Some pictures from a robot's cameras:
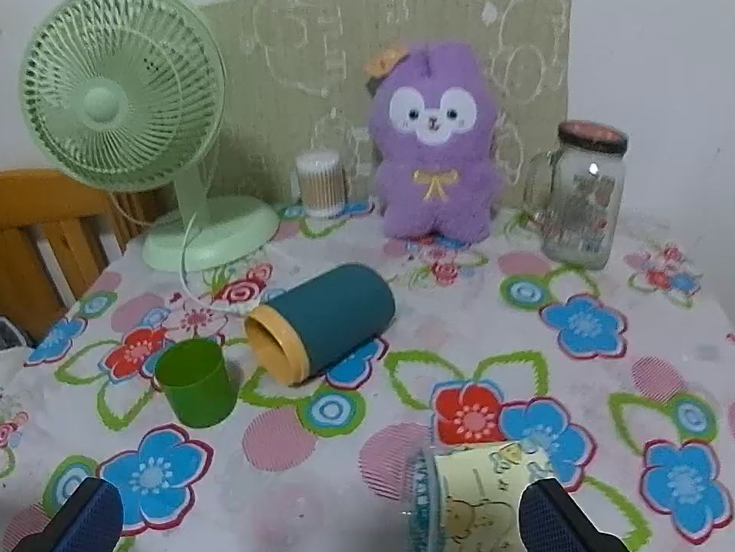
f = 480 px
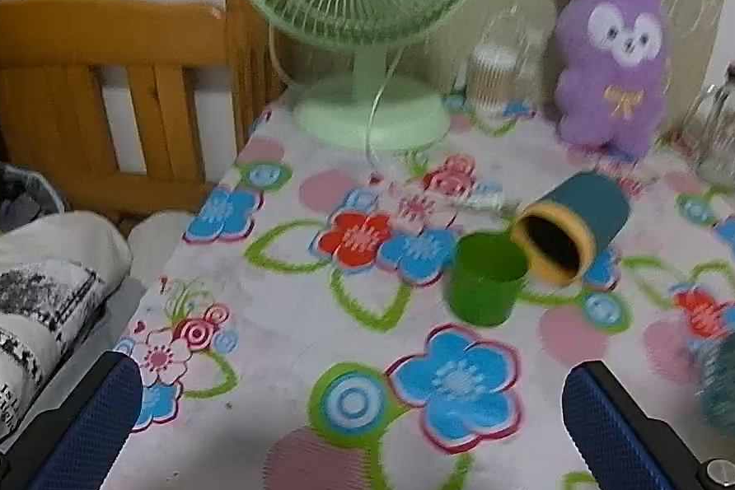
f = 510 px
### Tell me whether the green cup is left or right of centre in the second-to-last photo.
left

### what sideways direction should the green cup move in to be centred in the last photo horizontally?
left

